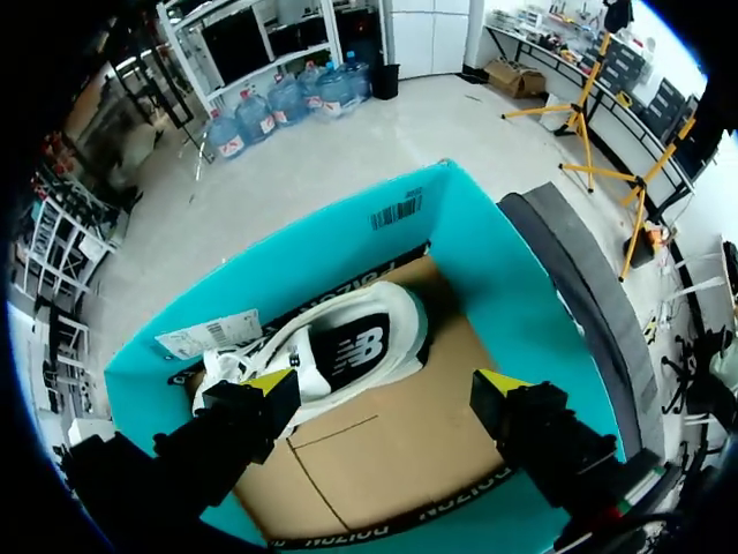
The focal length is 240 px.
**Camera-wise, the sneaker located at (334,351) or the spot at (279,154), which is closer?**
the sneaker located at (334,351)

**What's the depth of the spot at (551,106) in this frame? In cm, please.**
119.8 cm

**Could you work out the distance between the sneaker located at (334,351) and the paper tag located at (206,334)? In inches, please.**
5.0 in

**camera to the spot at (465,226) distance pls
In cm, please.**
17.9 cm

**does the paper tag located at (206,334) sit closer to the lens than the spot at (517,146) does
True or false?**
true

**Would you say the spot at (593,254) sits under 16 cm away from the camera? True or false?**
false

